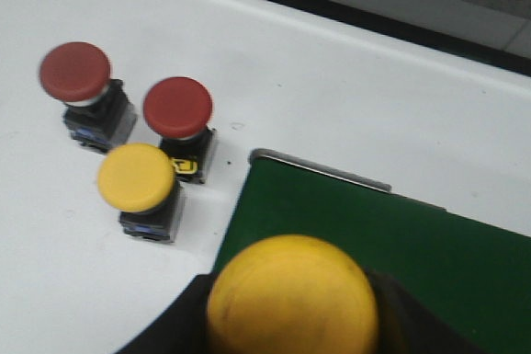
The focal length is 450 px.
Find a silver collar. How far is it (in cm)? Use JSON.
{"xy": [104, 92], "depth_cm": 26.2}
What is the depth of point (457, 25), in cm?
35.4
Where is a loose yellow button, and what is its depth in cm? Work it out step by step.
Position in the image: (135, 177)
Endpoints: (98, 177), (174, 177)
Span in pixels = 174 - 98 = 76 px
Real span: about 3.7 cm
Distance from the camera = focal length * real span / span in pixels = 450 * 3.7 / 76 = 21.9 cm
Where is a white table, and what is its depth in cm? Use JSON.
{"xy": [361, 92], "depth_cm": 35.2}
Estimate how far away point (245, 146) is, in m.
0.327
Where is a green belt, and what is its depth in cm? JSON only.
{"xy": [454, 267], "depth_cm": 23.9}
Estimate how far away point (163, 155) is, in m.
0.240
